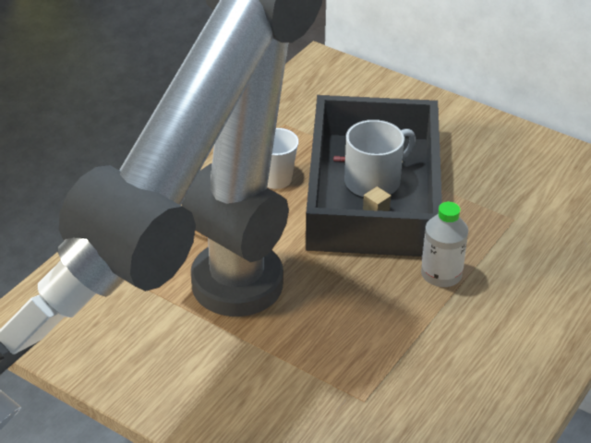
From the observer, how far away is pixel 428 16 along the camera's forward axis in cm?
212.1

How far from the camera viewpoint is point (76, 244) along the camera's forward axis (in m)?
1.29

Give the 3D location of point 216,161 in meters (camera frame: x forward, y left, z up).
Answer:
(1.577, 0.105, 0.079)

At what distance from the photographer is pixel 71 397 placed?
5.195 feet

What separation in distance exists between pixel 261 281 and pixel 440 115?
21.35 inches

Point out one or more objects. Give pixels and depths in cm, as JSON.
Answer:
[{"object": "bottle", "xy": [444, 246], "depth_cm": 168.4}, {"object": "mug", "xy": [375, 166], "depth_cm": 183.2}]

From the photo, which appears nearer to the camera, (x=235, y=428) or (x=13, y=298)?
(x=235, y=428)

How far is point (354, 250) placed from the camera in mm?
1786

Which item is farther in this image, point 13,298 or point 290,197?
point 290,197

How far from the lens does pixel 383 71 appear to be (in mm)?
2155

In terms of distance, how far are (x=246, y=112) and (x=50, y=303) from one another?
0.38 m

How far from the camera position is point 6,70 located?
3377 mm

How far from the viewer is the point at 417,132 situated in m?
1.99

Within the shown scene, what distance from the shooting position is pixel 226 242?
1.60 meters

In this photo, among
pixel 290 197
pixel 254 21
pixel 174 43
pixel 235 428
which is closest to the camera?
pixel 254 21

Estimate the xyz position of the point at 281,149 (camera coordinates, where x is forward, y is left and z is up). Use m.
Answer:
(1.912, 0.023, 0.115)

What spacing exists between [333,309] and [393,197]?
265mm

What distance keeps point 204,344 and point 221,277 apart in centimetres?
9.9
